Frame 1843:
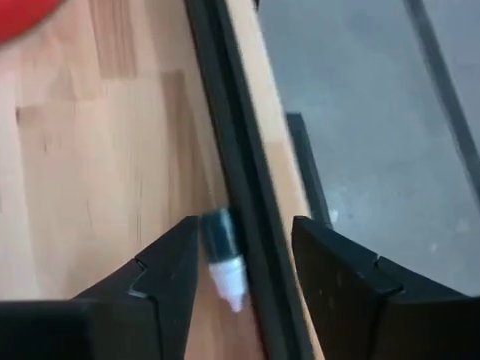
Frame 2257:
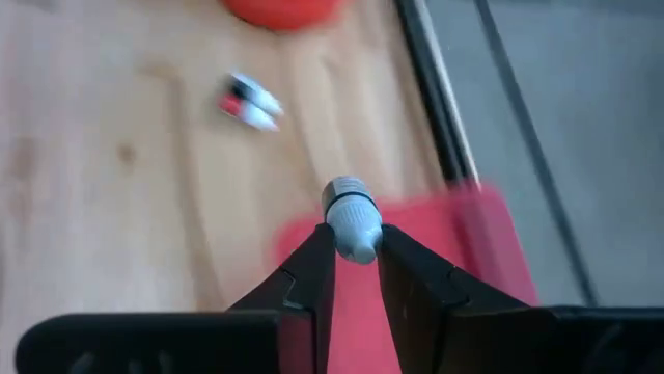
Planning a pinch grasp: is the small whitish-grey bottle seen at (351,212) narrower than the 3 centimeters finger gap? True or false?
true
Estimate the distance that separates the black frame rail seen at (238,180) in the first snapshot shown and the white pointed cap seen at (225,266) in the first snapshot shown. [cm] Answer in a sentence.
Taking depth into account, the black frame rail seen at (238,180) in the first snapshot shown and the white pointed cap seen at (225,266) in the first snapshot shown are 4.2 centimeters apart.
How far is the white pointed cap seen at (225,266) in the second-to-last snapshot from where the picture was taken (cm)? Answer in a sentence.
Relative to the camera, the white pointed cap seen at (225,266) in the second-to-last snapshot sits at a depth of 15.0 centimeters.
